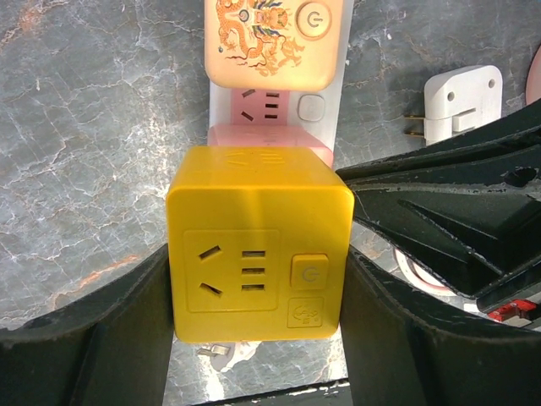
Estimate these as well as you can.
The photo places the surface at (236,331) at a depth of 5.0 inches.
Of the two, the surface at (467,327) and the surface at (53,62), the one nearest the camera is the surface at (467,327).
The segment joining the surface at (236,331) and the surface at (473,213) has a length of 4.1 inches.
The range from the camera to the surface at (13,37) is 8.3 inches.
From the surface at (53,62) to the surface at (108,213) it is 4.1 inches.
Of the surface at (137,112) and the surface at (473,213), the one farther from the camera is the surface at (137,112).
The surface at (108,213) appears at a camera distance of 10.2 inches.
